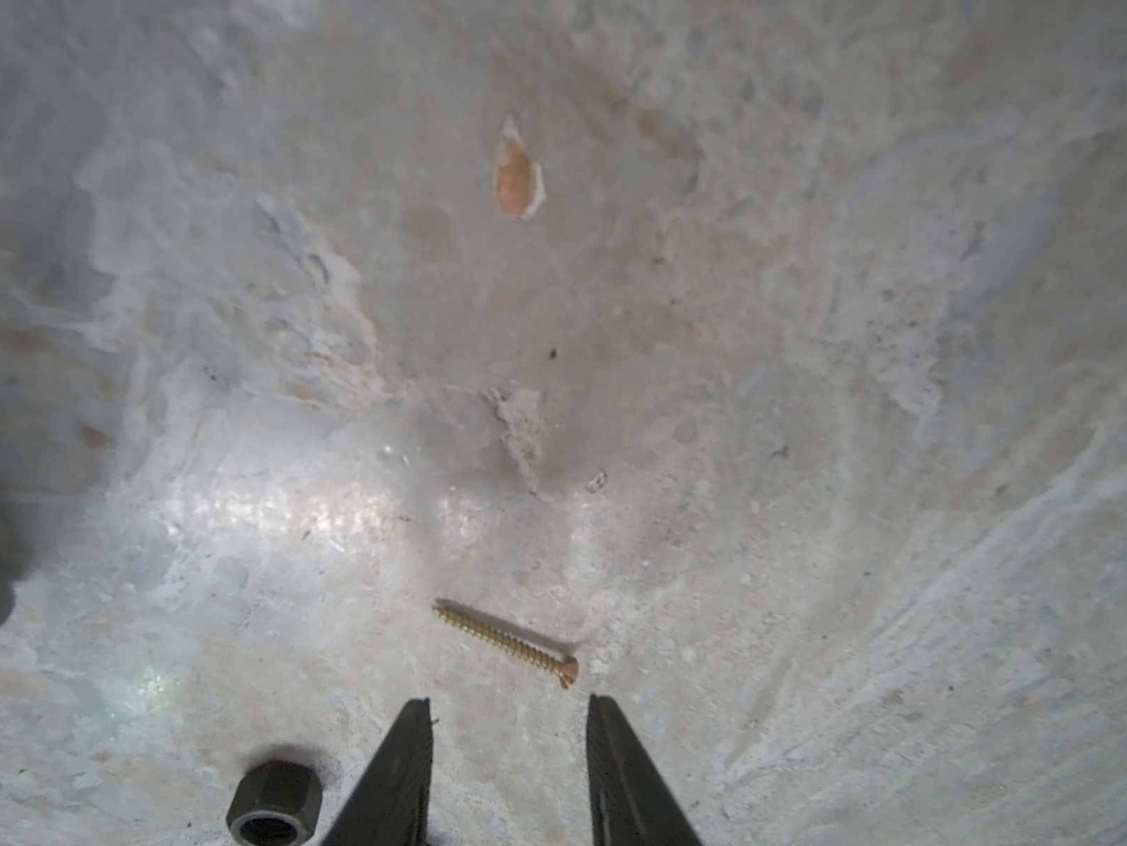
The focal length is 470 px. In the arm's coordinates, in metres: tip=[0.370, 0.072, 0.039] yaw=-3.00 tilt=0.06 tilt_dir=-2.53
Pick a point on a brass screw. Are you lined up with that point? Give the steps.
Brass screw: pixel (508, 639)
Where the gripper would land: (498, 636)
Gap right in the image ≈ 0.003 m
Gap up in the image ≈ -0.001 m
Image right, in the arm's axes = (cos(yaw), sin(yaw)) = (cos(-3.00), sin(-3.00)) = (-0.990, -0.141)
Image up, in the arm's axes = (-sin(yaw), cos(yaw)) = (0.141, -0.990)
Move = gap right × image right + gap up × image up = 0.003 × (-0.990, -0.141) + (-0.001) × (0.141, -0.990) = (-0.003, 0.001) m
Target = tip + move = (0.370, 0.072) + (-0.003, 0.001) = (0.367, 0.073) m
Length of the move = √((-0.003)² + 0.001²) = 0.003 m
Lined up (within 0.02 m)? 0.003 < 0.02, so yes
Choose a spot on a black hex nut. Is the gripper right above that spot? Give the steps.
Black hex nut: pixel (272, 805)
Where the gripper would land: (498, 636)
Gap right in the image ≈ -0.060 m
Gap up in the image ≈ -0.046 m
Image right, in the arm's axes = (cos(yaw), sin(yaw)) = (cos(-3.00), sin(-3.00)) = (-0.990, -0.141)
Image up, in the arm's axes = (-sin(yaw), cos(yaw)) = (0.141, -0.990)
Move = gap right × image right + gap up × image up = -0.060 × (-0.990, -0.141) + (-0.046) × (0.141, -0.990) = (0.053, 0.054) m
Target = tip + move = (0.370, 0.072) + (0.053, 0.054) = (0.423, 0.126) m
Length of the move = √(0.053² + 0.054²) = 0.076 m
Lined up (within 0.02 m)? 0.076 ≥ 0.02, so no
